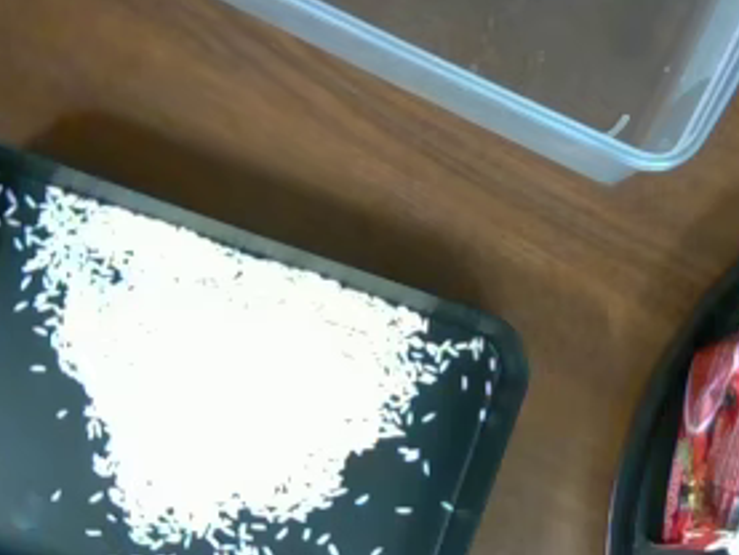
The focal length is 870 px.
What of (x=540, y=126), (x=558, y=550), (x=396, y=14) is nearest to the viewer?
(x=540, y=126)

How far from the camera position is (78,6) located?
423mm

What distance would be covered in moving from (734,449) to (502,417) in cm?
10.1

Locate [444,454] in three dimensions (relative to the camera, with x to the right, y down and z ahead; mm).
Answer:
(34, 80, 387)

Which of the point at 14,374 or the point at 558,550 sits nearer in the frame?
the point at 558,550

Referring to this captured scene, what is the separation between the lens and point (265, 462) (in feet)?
1.293

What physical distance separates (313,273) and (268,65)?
0.321 ft

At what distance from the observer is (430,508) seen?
0.386 m

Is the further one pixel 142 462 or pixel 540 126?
pixel 142 462

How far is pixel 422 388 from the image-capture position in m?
0.390

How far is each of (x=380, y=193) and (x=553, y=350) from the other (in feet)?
0.351

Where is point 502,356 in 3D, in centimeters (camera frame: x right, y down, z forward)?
(6.0, 3.5, 38.2)

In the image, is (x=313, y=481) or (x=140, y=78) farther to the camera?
(x=140, y=78)

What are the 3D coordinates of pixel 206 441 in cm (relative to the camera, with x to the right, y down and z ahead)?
(-7.0, 7.3, 39.7)

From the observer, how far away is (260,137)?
41.1 centimetres

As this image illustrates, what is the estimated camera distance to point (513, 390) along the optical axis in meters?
0.371

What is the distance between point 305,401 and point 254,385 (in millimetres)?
23

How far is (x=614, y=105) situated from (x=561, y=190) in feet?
0.155

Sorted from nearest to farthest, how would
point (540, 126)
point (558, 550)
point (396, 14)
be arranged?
point (540, 126) < point (558, 550) < point (396, 14)

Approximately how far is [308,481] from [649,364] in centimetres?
16.3

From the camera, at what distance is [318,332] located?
0.396 metres

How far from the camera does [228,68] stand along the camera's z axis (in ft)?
1.360

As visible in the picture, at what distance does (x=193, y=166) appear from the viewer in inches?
16.24
